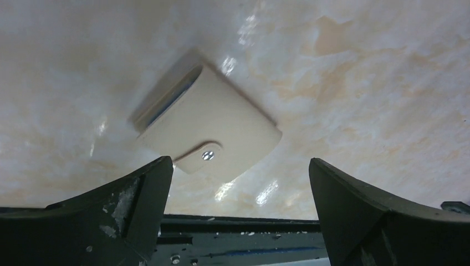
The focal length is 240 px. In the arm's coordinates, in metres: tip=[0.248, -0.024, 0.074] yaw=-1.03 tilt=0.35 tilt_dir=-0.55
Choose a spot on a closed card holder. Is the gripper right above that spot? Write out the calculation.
Closed card holder: pixel (213, 124)
Spot straight below the gripper: (219, 119)
Gap right in the picture ~ -0.006 m
Gap up in the picture ~ -0.004 m
Picture right, in the arm's axes = (cos(yaw), sin(yaw)) = (cos(-1.03), sin(-1.03)) = (0.515, -0.857)
Picture up, in the arm's axes = (-sin(yaw), cos(yaw)) = (0.857, 0.515)
Move = gap right * picture right + gap up * picture up = -0.006 * (0.515, -0.857) + (-0.004) * (0.857, 0.515) = (-0.007, 0.003) m
Target = tip + move = (0.248, -0.024) + (-0.007, 0.003) = (0.241, -0.021) m
Distance to move = sqrt((-0.007)**2 + 0.003**2) = 0.008 m
Lined up (within 0.02 m)? 0.008 < 0.02, so yes
